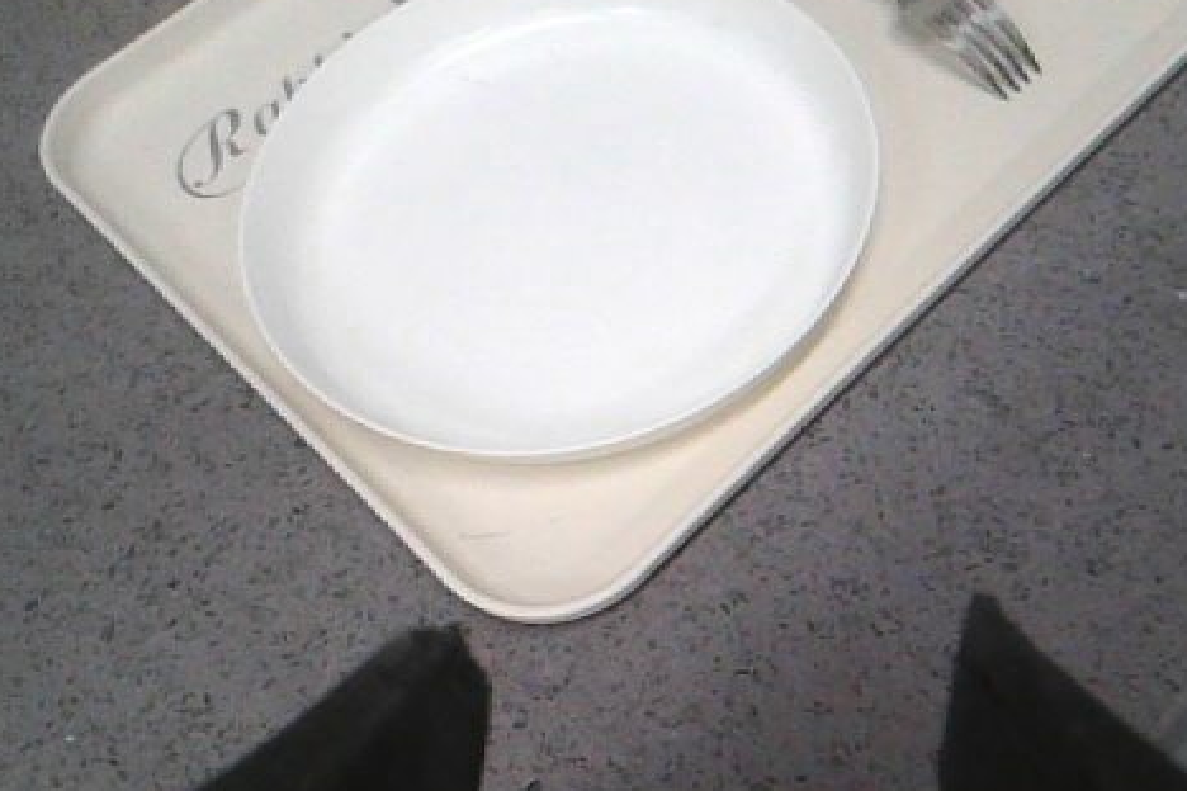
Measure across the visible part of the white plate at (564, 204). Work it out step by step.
Physical span ≈ 18.3 cm
Opposite edges: (244, 205), (873, 205)
Apparent span = 873 − 244 = 629 px
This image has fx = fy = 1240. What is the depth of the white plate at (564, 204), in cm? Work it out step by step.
Depth = focal length × physical span ÷ apparent span = 1240 × 18.3 ÷ 629 = 36.1 cm
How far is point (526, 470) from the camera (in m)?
0.331
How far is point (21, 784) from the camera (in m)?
0.306
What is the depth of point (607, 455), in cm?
33.1
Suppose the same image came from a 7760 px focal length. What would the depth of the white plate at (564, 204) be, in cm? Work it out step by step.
Depth = focal length × physical span ÷ apparent span = 7760 × 18.3 ÷ 629 = 225.8 cm
